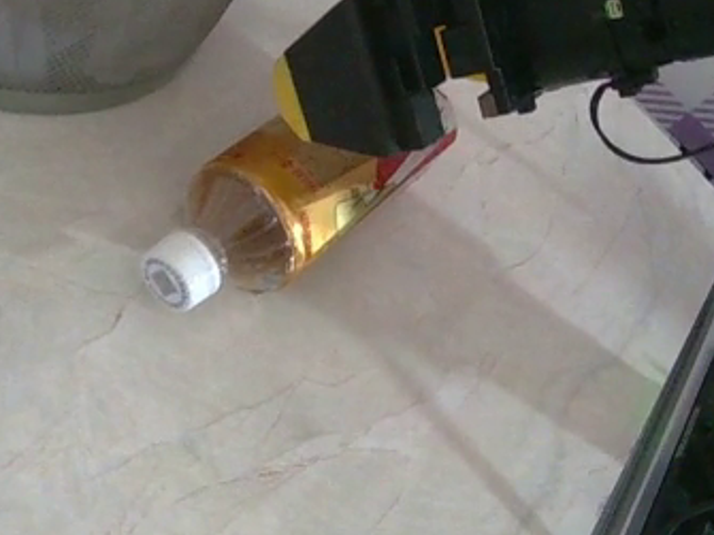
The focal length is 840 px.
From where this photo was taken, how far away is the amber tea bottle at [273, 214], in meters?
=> Approx. 0.361 meters
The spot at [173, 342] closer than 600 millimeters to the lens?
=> Yep
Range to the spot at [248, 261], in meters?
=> Approx. 0.377 meters
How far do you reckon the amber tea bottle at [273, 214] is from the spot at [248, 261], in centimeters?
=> Approx. 2.9 centimeters
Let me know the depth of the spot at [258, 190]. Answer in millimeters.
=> Approx. 361 millimeters
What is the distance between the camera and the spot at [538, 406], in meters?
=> Approx. 0.458 meters
